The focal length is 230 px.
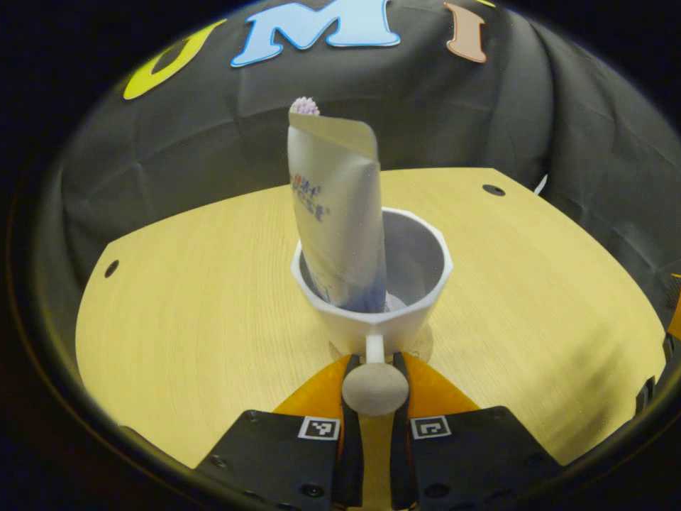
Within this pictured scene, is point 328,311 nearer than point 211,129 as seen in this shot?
Yes

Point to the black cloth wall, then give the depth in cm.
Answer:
(482, 121), 39.6 cm

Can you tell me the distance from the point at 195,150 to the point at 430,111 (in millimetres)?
572

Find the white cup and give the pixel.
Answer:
(406, 283)

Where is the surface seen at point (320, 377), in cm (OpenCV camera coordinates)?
(-1.2, 6.8, 9.7)

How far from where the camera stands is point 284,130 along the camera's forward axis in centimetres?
43.0

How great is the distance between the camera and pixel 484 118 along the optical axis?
0.388m

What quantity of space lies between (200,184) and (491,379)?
0.686m

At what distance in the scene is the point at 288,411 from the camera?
69 millimetres

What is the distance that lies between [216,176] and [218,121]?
0.159 metres

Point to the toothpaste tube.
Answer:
(334,213)

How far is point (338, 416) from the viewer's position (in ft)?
0.220

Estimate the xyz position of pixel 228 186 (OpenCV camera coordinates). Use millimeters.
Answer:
(-288, -198, 504)

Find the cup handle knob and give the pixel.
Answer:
(374, 389)

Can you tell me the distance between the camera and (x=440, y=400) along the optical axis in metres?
0.068

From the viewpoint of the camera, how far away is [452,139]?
1.533 feet

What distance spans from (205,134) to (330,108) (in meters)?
0.297

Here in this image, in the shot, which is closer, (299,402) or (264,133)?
(299,402)

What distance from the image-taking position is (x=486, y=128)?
1.341 ft

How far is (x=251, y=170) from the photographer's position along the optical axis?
49.0 centimetres

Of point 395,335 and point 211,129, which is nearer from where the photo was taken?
point 395,335
